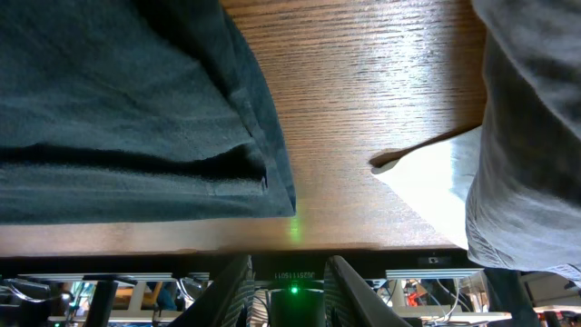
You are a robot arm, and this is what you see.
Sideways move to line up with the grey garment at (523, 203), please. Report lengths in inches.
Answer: Right 2.6 inches
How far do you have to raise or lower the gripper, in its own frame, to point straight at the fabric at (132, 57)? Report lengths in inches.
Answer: Up 2.5 inches
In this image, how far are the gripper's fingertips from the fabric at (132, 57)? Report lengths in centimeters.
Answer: 7.9 centimeters
